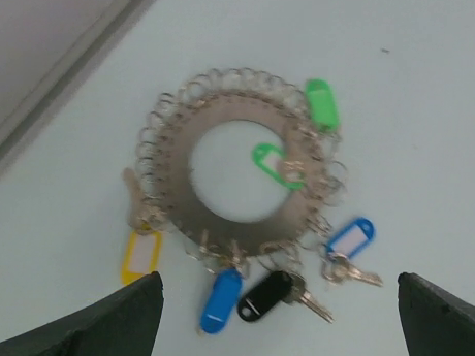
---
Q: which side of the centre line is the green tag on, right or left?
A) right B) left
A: A
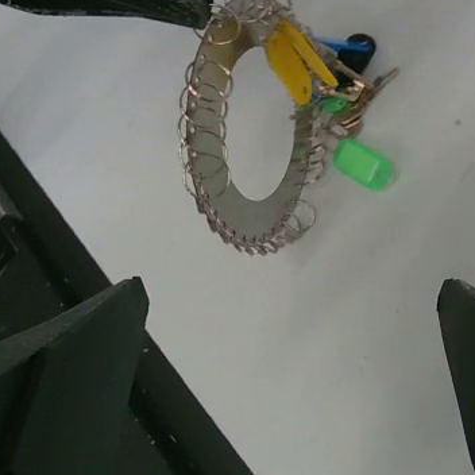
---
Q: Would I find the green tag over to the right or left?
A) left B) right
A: B
